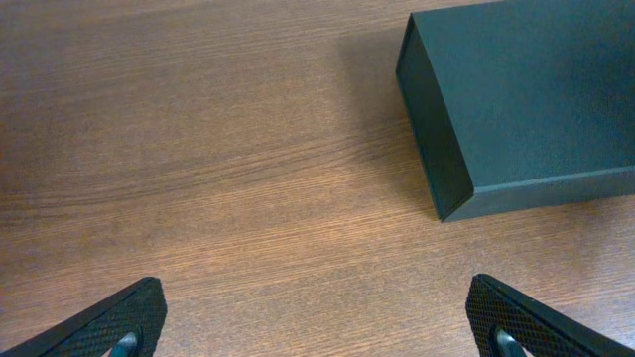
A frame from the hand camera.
The left/right displacement of the box at pixel (517, 67) relative to the tool tip is 168 mm to the right.
In this camera frame, the fingers aim at the box at pixel (517, 67) once they move up.
Depth-wise, along the approach, the box at pixel (517, 67) lies in front of the fingers by 212 mm.
